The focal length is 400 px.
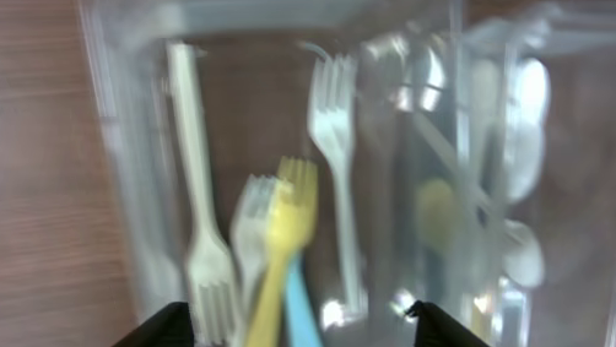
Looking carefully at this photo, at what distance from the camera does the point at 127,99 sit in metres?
0.214

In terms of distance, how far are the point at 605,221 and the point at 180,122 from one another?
13.52 inches

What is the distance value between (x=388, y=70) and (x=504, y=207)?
5.43 inches

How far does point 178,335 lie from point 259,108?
166 mm

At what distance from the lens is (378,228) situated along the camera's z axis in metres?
0.269

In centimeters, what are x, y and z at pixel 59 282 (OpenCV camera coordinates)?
(-13.8, 6.1, 21.8)

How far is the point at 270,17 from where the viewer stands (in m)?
0.228

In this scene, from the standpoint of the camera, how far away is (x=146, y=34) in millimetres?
212

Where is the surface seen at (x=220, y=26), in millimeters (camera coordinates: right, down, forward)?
(-49, -82, 222)

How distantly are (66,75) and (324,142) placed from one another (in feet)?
0.476

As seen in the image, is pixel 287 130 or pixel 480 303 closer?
pixel 287 130

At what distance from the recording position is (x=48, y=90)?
20.3cm

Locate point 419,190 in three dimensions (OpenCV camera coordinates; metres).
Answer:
(0.076, 0.012, 0.273)

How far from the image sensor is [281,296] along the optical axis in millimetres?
252

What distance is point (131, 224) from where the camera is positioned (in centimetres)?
22.4

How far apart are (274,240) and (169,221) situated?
62 millimetres

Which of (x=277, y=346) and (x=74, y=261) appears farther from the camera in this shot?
(x=277, y=346)

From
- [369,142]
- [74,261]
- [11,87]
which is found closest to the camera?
[11,87]

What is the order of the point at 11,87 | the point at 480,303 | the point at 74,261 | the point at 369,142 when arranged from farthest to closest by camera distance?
the point at 480,303 → the point at 369,142 → the point at 74,261 → the point at 11,87

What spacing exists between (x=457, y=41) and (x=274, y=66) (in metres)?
0.124

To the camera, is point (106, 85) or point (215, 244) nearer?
point (106, 85)

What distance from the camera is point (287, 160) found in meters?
0.243

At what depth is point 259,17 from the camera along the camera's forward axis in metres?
0.227
